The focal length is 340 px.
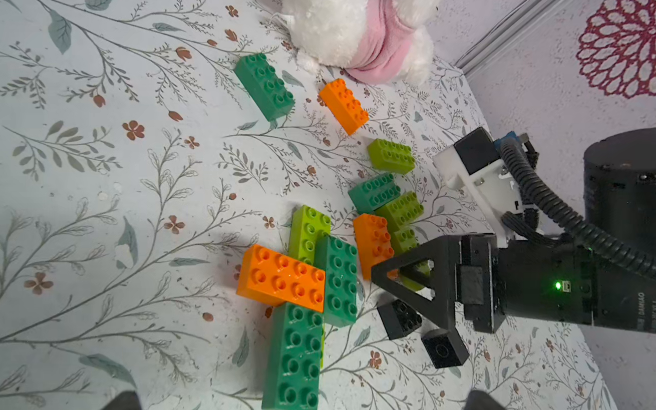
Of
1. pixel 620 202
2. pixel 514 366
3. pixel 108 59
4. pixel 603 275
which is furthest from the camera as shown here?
pixel 514 366

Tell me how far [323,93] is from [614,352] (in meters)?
0.668

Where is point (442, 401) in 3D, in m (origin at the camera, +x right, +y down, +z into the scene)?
(0.111, 0.182, 0.332)

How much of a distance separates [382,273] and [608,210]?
0.525 ft

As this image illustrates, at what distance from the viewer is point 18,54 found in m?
0.229

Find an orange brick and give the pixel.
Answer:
(282,279)

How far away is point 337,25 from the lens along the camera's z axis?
38.5 centimetres

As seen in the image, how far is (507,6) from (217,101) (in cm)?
69.7

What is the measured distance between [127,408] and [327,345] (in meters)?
0.213

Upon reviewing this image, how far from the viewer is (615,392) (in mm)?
613

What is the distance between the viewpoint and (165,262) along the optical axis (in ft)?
0.753

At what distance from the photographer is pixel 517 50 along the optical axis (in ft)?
2.535

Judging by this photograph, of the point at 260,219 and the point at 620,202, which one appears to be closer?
the point at 620,202

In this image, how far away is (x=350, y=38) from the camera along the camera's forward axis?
1.305ft

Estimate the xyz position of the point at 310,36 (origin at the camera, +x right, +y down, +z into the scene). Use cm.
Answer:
(-2.3, -18.4, 40.0)

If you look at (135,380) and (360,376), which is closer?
(135,380)

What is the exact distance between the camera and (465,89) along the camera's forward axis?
0.760 m

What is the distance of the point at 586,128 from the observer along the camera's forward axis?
0.689 meters
